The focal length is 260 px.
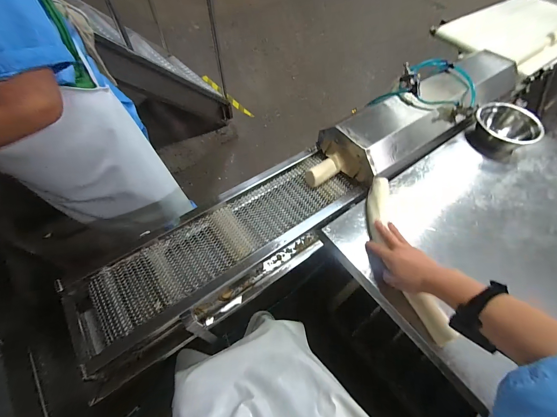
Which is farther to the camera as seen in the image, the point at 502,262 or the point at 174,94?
the point at 174,94

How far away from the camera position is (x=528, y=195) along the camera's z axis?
0.683m

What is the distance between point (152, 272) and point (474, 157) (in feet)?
2.911

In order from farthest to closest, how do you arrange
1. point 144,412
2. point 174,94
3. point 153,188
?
point 174,94, point 144,412, point 153,188

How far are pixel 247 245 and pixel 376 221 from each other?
294mm

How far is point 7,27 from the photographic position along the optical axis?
14.22 inches

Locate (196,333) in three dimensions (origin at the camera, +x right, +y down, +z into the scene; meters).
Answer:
(-0.187, 0.283, 0.598)

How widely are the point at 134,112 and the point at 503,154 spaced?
1.066 meters

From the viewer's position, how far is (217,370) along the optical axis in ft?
1.971

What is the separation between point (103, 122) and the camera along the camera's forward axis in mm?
608

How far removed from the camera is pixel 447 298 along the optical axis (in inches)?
16.95

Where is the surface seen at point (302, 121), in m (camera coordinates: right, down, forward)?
(0.182, -0.656, 2.009)

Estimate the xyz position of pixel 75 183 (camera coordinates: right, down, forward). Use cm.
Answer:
(-50.5, -6.2, 65.8)

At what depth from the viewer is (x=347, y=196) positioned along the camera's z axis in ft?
2.218

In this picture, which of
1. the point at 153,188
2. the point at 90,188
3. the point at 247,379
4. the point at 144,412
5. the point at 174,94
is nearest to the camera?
the point at 247,379

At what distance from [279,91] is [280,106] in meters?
0.173

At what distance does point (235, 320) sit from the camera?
96.9cm

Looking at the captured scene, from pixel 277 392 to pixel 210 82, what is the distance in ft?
7.360

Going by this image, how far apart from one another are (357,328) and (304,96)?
5.735ft

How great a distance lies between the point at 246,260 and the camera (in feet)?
1.925

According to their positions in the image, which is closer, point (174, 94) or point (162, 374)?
point (162, 374)

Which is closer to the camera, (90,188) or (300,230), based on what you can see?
(300,230)

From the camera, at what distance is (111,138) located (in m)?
0.642
